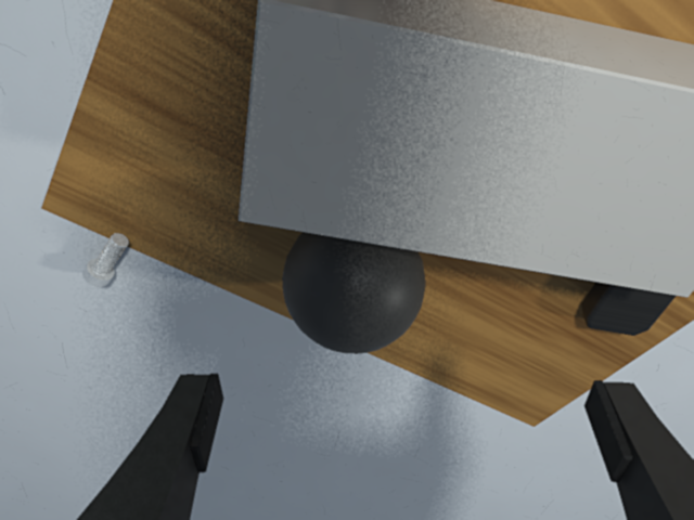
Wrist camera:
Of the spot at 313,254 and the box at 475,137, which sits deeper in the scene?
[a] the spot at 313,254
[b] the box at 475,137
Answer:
a
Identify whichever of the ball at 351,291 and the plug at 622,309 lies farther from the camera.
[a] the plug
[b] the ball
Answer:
a
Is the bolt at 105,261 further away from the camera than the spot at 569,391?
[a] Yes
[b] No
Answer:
b
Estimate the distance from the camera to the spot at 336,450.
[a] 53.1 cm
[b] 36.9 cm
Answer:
b
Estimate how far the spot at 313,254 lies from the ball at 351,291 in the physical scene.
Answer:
2.1 cm
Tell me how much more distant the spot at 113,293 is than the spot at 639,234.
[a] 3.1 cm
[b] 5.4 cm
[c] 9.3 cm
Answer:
c
